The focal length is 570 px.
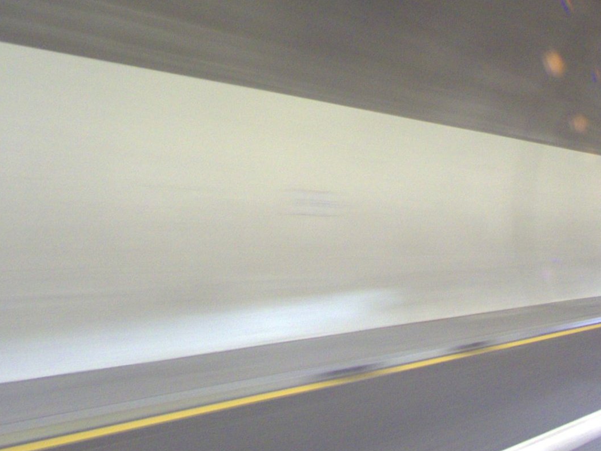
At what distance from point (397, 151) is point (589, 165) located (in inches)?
223

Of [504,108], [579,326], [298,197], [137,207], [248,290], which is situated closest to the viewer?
[137,207]

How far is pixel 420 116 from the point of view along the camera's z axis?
8.45m

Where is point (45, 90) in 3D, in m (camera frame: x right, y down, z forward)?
(-2.43, -1.25, 5.72)

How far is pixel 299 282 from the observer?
733 cm

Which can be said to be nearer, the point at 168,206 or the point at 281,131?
the point at 168,206

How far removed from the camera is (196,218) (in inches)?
263

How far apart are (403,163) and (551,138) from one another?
3871 millimetres

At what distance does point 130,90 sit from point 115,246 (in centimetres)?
158

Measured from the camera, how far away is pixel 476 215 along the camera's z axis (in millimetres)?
9588

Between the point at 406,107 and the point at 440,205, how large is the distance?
174 cm

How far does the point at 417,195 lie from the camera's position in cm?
874

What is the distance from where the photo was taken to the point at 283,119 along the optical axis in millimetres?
7219

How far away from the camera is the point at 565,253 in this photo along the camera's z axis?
11.1 m

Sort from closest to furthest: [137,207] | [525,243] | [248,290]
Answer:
[137,207]
[248,290]
[525,243]

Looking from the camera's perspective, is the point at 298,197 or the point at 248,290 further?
the point at 298,197

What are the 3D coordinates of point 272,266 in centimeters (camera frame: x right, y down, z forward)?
(-34, 50, 717)

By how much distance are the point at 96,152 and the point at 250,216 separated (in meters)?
1.88

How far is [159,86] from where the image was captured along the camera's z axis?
6285mm

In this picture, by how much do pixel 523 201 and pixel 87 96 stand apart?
7.77 meters

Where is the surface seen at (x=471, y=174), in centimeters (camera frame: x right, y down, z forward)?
(291, -84, 946)

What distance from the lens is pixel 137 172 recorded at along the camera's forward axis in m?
6.32

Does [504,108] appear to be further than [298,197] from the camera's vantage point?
Yes
